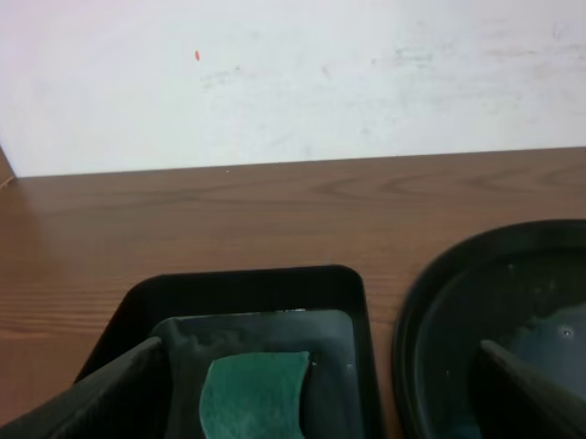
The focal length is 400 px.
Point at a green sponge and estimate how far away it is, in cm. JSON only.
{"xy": [250, 394], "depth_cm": 24.0}
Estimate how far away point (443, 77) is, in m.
0.54
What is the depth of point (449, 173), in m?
0.55
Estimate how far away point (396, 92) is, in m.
0.55
